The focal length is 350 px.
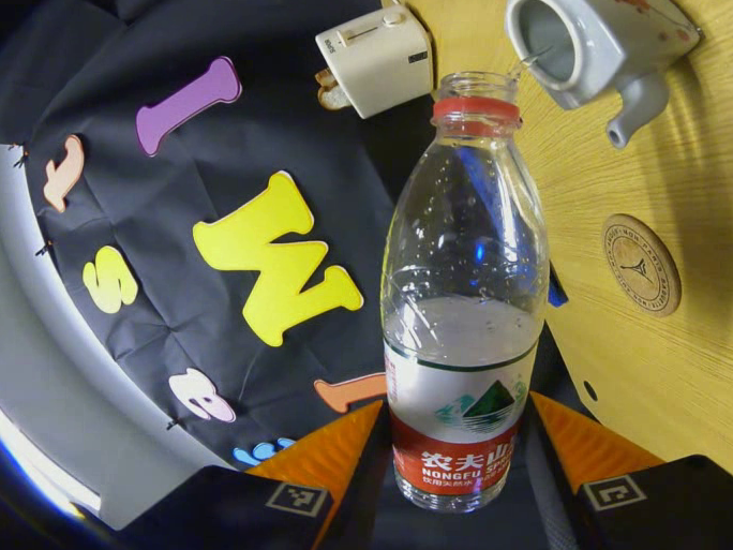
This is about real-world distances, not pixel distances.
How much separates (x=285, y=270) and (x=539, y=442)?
0.729 meters

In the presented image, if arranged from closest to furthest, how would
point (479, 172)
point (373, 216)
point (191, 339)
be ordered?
1. point (479, 172)
2. point (373, 216)
3. point (191, 339)

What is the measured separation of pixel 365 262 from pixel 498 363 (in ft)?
2.135

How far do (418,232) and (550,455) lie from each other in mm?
94

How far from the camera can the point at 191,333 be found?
0.900 metres

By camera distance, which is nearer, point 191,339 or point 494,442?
point 494,442

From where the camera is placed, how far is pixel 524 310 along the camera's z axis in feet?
0.329

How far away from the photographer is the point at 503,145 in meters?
0.098

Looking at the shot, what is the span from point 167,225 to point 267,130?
39.5cm

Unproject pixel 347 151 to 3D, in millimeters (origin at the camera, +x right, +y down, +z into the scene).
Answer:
(-52, -297, 698)

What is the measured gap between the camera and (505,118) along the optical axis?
95 mm

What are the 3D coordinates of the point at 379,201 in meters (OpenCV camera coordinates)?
(0.024, -0.176, 0.708)

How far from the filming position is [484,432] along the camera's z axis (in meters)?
0.108

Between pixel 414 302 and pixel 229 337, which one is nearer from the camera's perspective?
pixel 414 302

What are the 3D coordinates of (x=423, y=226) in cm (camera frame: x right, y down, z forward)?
(1.7, -1.7, 10.4)

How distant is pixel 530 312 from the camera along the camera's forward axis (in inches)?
3.99

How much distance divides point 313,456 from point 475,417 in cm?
5.9

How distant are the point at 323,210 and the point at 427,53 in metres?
0.432

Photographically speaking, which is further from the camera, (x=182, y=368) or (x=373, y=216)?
(x=182, y=368)

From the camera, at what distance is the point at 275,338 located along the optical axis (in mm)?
836

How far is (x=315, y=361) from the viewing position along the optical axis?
0.851 meters

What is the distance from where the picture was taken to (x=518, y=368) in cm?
10.4

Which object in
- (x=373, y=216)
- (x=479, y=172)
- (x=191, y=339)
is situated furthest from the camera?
(x=191, y=339)
